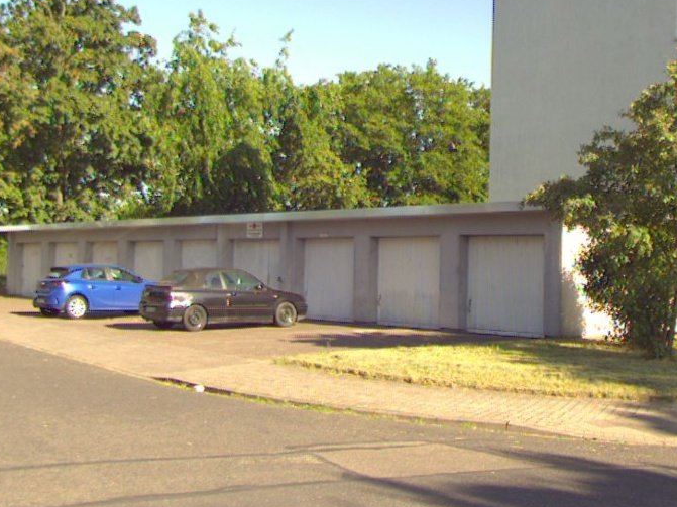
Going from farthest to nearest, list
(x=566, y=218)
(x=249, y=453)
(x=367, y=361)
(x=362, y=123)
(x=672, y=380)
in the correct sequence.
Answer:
(x=362, y=123) > (x=566, y=218) > (x=367, y=361) > (x=672, y=380) > (x=249, y=453)

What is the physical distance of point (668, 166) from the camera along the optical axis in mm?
16307

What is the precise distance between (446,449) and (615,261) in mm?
7958

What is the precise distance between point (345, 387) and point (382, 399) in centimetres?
99

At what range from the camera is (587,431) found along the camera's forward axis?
9.67 m

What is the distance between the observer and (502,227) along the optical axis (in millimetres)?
21529

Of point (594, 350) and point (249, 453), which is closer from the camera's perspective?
point (249, 453)

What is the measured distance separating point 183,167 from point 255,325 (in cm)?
2280

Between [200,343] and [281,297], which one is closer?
[200,343]

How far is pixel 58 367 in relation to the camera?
45.6 feet

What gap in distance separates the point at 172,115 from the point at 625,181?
30.0 metres

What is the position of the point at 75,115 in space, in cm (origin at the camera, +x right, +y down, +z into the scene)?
(-1081, -545, 4120)

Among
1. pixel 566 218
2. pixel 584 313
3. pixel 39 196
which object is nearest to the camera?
pixel 566 218

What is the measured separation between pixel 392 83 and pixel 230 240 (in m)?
31.3

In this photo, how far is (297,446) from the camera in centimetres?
834

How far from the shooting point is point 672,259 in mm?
15020

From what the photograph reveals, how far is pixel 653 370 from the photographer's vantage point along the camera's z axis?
12612 millimetres

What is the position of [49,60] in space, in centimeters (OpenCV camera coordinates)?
(-1227, -788, 4276)

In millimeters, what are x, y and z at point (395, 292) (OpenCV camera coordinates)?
(1366, 914, 24013)

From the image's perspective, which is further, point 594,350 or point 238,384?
point 594,350

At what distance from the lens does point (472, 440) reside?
28.9ft

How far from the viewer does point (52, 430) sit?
858 centimetres

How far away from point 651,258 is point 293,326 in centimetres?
769
